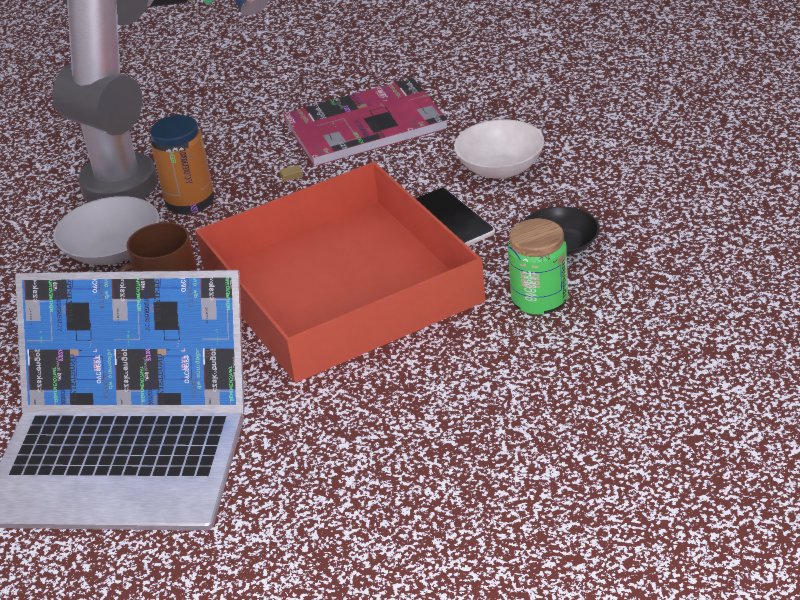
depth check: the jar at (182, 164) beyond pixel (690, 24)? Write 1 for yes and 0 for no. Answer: 0
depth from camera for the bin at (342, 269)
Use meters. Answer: 2.22 metres
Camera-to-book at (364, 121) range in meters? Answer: 2.52 metres
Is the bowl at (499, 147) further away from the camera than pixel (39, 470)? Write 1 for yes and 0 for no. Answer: 1
